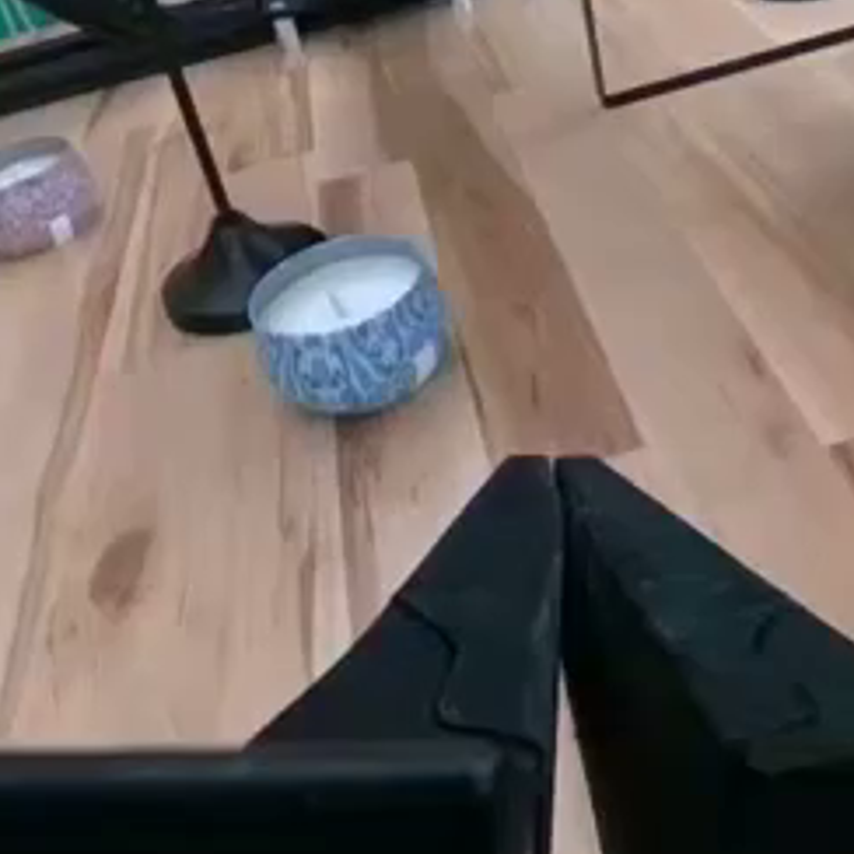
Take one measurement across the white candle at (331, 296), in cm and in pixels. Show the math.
Actual span: about 5.2 cm
Edges: (265, 319), (418, 268)
Span in pixels = sqrt((418 - 265)^2 + (319 - 268)^2) = 161 px
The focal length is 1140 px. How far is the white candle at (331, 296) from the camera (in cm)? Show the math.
Depth = focal length * actual span / span in pixels = 1140 * 5.2 / 161 = 36.8 cm
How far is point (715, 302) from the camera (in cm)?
36.8
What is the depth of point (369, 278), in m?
0.372
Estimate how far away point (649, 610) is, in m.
0.073
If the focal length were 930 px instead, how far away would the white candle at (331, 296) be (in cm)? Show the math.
Depth = focal length * actual span / span in pixels = 930 * 5.2 / 161 = 30.0 cm
